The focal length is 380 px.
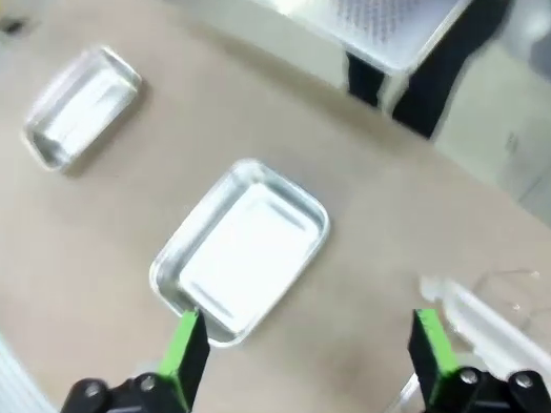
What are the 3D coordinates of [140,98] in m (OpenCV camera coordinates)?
(-0.202, -0.161, 0.530)

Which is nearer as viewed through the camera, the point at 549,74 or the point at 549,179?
the point at 549,179

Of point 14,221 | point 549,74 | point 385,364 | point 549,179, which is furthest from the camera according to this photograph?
point 549,74

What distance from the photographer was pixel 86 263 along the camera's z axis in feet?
1.559

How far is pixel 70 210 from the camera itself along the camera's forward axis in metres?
0.499

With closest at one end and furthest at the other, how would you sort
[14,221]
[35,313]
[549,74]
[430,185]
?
[430,185] → [35,313] → [14,221] → [549,74]

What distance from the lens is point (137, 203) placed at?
48.5 centimetres

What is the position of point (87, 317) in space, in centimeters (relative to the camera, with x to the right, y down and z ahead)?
(-25.3, 15.0, 45.6)

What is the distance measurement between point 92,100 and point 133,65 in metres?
0.086

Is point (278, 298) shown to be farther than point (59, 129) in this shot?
No

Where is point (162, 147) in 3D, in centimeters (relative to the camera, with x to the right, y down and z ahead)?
(-15.4, -8.0, 50.1)

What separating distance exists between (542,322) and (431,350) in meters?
0.386

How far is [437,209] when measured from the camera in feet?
1.395

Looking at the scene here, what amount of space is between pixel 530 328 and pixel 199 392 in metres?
0.408

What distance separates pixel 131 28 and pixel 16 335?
1.758ft

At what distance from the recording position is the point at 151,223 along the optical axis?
0.474 metres

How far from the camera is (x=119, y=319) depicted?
1.474ft

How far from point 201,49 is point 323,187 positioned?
28.5 centimetres

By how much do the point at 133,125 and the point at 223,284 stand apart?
0.265m

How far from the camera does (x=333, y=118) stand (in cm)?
47.4

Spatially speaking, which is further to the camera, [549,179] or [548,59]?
[548,59]

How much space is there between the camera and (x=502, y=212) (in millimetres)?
411

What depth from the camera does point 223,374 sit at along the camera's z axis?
416 mm
